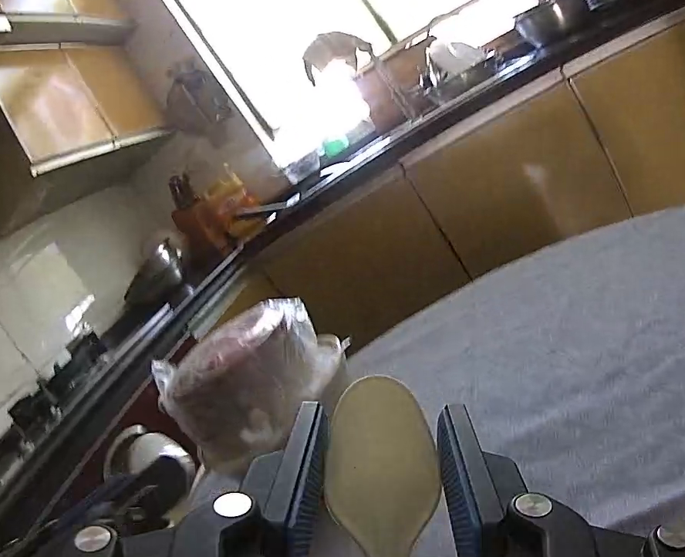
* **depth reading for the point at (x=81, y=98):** 1221mm
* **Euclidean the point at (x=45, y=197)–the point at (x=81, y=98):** 329mm
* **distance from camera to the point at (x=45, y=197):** 1144mm
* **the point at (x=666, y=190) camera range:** 905mm
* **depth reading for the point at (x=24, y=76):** 1020mm
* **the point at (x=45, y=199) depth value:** 1171mm
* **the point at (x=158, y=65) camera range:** 1549mm
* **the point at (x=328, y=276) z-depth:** 1141mm
